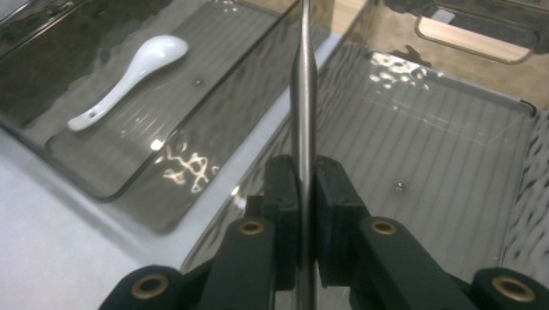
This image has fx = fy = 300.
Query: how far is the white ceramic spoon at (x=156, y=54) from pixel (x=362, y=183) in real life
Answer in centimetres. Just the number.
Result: 22.1
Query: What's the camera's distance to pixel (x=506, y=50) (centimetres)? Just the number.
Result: 23.7
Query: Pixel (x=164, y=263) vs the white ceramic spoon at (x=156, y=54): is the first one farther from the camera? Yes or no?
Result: No.
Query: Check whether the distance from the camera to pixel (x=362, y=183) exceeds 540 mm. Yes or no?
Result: No.
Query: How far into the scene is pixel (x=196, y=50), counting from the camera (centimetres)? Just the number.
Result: 30.6
